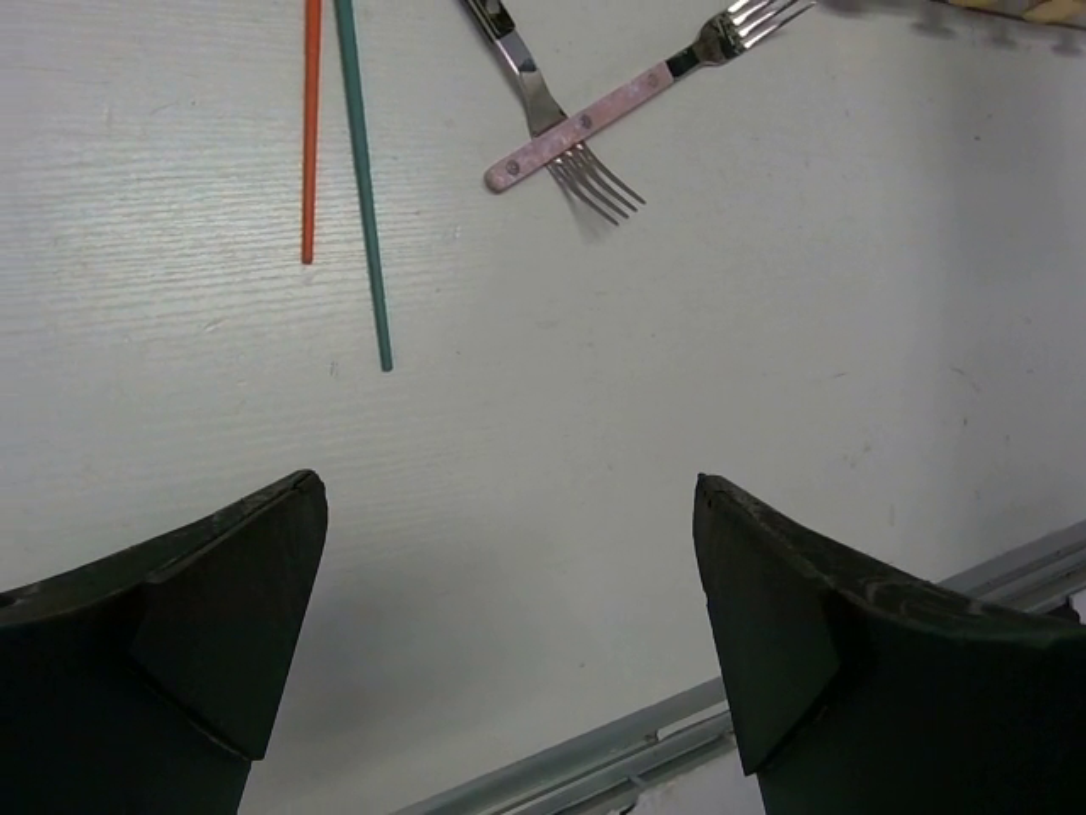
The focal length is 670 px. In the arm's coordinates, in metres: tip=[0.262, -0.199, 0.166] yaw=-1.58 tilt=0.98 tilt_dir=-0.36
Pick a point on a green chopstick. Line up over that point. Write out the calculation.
Green chopstick: pixel (352, 109)
Spot straight below the gripper: (356, 456)
Gap right in the image ≈ -0.005 m
Gap up in the image ≈ 0.146 m
Image right, in the arm's axes = (cos(yaw), sin(yaw)) = (cos(-1.58), sin(-1.58)) = (-0.009, -1.000)
Image up, in the arm's axes = (-sin(yaw), cos(yaw)) = (1.000, -0.009)
Move = gap right * image right + gap up * image up = -0.005 * (-0.009, -1.000) + 0.146 * (1.000, -0.009) = (0.146, 0.004) m
New position = tip + move = (0.262, -0.199) + (0.146, 0.004) = (0.408, -0.195) m
Distance to move = sqrt(0.146^2 + 0.004^2) = 0.146 m
Lined up before moving (within 0.02 m)? 0.146 >= 0.02, so no
